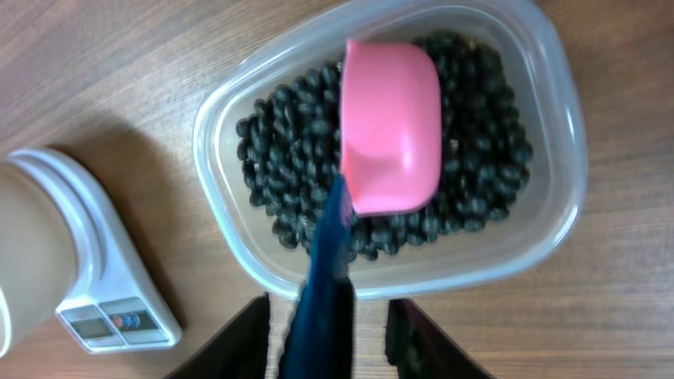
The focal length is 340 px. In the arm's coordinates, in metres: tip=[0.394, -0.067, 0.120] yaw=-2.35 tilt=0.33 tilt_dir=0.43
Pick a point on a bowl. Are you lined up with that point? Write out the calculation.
Bowl: pixel (469, 259)
Where the gripper would land: (381, 217)
Gap right in the picture ≈ 0.040 m
Gap up in the picture ≈ -0.010 m
Picture right, in the arm's axes = (cos(yaw), sin(yaw)) = (cos(-2.35), sin(-2.35)) = (-0.703, -0.711)
Picture up, in the arm's axes = (-sin(yaw), cos(yaw)) = (0.711, -0.703)
Move = gap right × picture right + gap up × picture up = 0.040 × (-0.703, -0.711) + (-0.010) × (0.711, -0.703) = (-0.035, -0.021) m
Target = tip + move = (0.394, -0.067) + (-0.035, -0.021) = (0.359, -0.088) m
Length of the move = √((-0.035)² + (-0.021)²) = 0.041 m
Lined up (within 0.02 m)? 0.041 ≥ 0.02, so no
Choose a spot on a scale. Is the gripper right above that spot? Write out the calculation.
Scale: pixel (113, 312)
Where the gripper would land: (381, 217)
Gap right in the picture ≈ -0.268 m
Gap up in the picture ≈ -0.155 m
Picture right, in the arm's axes = (cos(yaw), sin(yaw)) = (cos(-2.35), sin(-2.35)) = (-0.703, -0.711)
Picture up, in the arm's axes = (-sin(yaw), cos(yaw)) = (0.711, -0.703)
Move = gap right × picture right + gap up × picture up = -0.268 × (-0.703, -0.711) + (-0.155) × (0.711, -0.703) = (0.078, 0.300) m
Target = tip + move = (0.394, -0.067) + (0.078, 0.300) = (0.472, 0.233) m
Length of the move = √(0.078² + 0.300²) = 0.310 m
Lined up (within 0.02 m)? 0.310 ≥ 0.02, so no
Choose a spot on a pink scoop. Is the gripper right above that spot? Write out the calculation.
Pink scoop: pixel (392, 111)
Where the gripper would land: (381, 217)
Gap right in the picture ≈ 0.005 m
Gap up in the picture ≈ 0.052 m
Picture right, in the arm's axes = (cos(yaw), sin(yaw)) = (cos(-2.35), sin(-2.35)) = (-0.703, -0.711)
Picture up, in the arm's axes = (-sin(yaw), cos(yaw)) = (0.711, -0.703)
Move = gap right × picture right + gap up × picture up = 0.005 × (-0.703, -0.711) + 0.052 × (0.711, -0.703) = (0.033, -0.040) m
Target = tip + move = (0.394, -0.067) + (0.033, -0.040) = (0.427, -0.107) m
Length of the move = √(0.033² + (-0.040)²) = 0.052 m
Lined up (within 0.02 m)? 0.052 ≥ 0.02, so no
